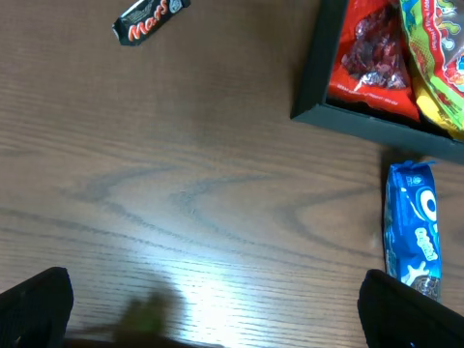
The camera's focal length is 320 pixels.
From the camera's view, is it false that the red snack packet seen at (370, 80) is to the right of the gripper?
a: yes
b: no
Answer: b: no
Moving sideways, through which edge could the blue Oreo pack leave the frame only after the longer trip: right or left?
a: right
b: left
Answer: b: left
If the gripper ignored the item closer to the image's bottom edge, which of the red snack packet seen at (370, 80) or the blue Oreo pack would it pick?
a: the red snack packet
b: the blue Oreo pack
Answer: a: the red snack packet
